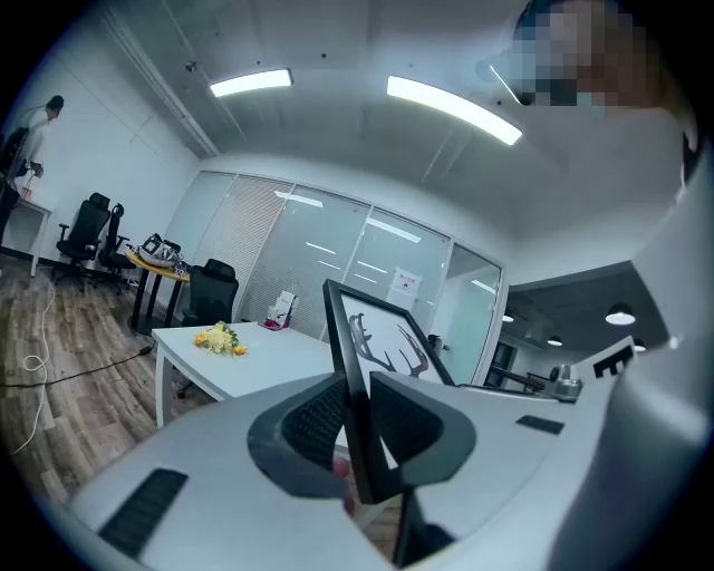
Operator: Between the spot at column 380, row 349 and the spot at column 214, row 213, what's closest to the camera? Reply in plain English.
Robot: Looks like the spot at column 380, row 349.
Operator: 4 m: is the spot at column 505, row 226 farther than that from the camera?
Robot: no
Operator: Does the spot at column 396, row 195 sit beyond the 0.8 m mark from the camera?
Robot: yes
